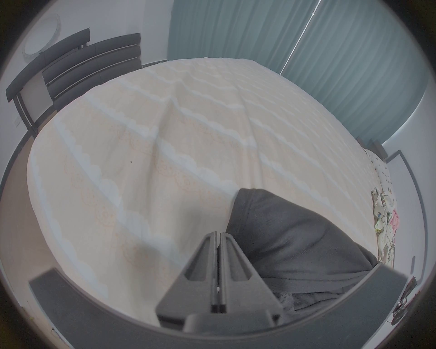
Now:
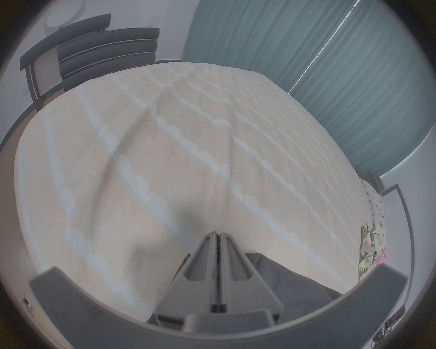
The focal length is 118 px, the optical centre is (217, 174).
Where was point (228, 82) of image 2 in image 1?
[225, 71]
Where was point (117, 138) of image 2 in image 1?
[150, 127]
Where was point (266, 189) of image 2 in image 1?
[285, 155]
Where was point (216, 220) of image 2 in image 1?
[257, 181]
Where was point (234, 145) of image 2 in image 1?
[251, 123]
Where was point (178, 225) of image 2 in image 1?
[229, 188]
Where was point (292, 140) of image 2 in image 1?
[294, 116]
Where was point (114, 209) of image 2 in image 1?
[168, 185]
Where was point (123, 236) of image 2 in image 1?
[183, 207]
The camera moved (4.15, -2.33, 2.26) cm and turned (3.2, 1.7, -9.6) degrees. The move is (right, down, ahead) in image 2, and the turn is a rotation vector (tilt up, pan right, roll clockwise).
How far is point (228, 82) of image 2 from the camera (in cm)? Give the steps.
In image 1: (225, 71)
Lens distortion: too large to triangulate
Estimated depth ≈ 34.0 cm
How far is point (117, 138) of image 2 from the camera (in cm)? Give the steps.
In image 1: (150, 127)
Lens distortion: too large to triangulate
Estimated depth ≈ 11.2 cm
